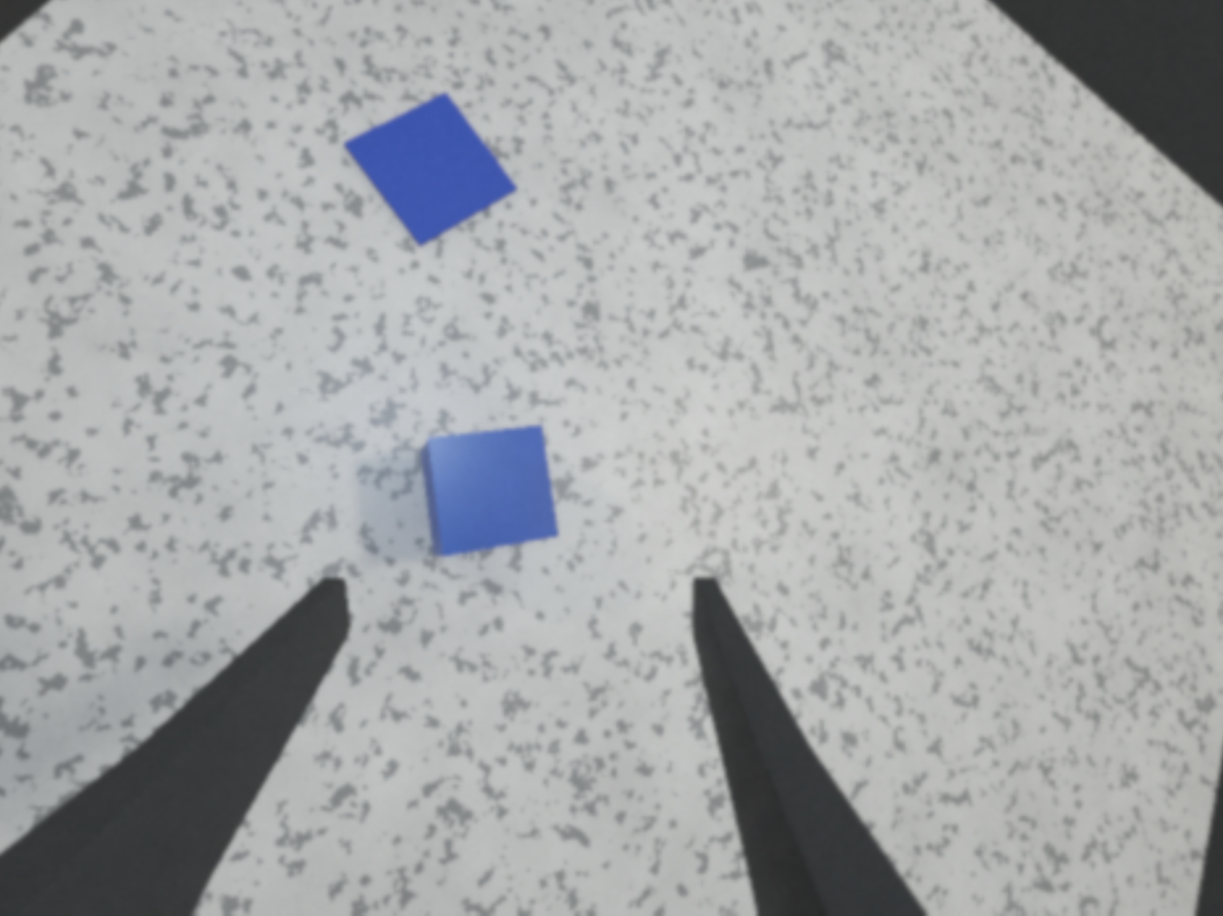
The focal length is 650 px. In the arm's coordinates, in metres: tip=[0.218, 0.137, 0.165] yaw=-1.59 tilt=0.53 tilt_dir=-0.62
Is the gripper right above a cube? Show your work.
Cube: pixel (489, 489)
Where the gripper would land: (439, 568)
Offset right in the image ≈ 0.014 m
Offset up in the image ≈ 0.034 m
Image right, in the arm's axes = (cos(yaw), sin(yaw)) = (cos(-1.59), sin(-1.59)) = (-0.019, -1.000)
Image up, in the arm's axes = (-sin(yaw), cos(yaw)) = (1.000, -0.019)
Move = offset right × image right + offset up × image up = 0.014 × (-0.019, -1.000) + 0.034 × (1.000, -0.019) = (0.034, -0.015) m
New position = tip + move = (0.218, 0.137) + (0.034, -0.015) = (0.252, 0.122) m
Distance to move = √(0.034² + (-0.015)²) = 0.037 m
Lined up (within 0.02 m)? 0.037 ≥ 0.02, so no
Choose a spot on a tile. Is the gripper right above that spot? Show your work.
Tile: pixel (431, 169)
Where the gripper would land: (439, 568)
Offset right in the image ≈ -0.012 m
Offset up in the image ≈ 0.208 m
Image right, in the arm's axes = (cos(yaw), sin(yaw)) = (cos(-1.59), sin(-1.59)) = (-0.019, -1.000)
Image up, in the arm's axes = (-sin(yaw), cos(yaw)) = (1.000, -0.019)
Move = offset right × image right + offset up × image up = -0.012 × (-0.019, -1.000) + 0.208 × (1.000, -0.019) = (0.208, 0.008) m
New position = tip + move = (0.218, 0.137) + (0.208, 0.008) = (0.426, 0.145) m
Distance to move = √(0.208² + 0.008²) = 0.208 m
Lined up (within 0.02 m)? 0.208 ≥ 0.02, so no
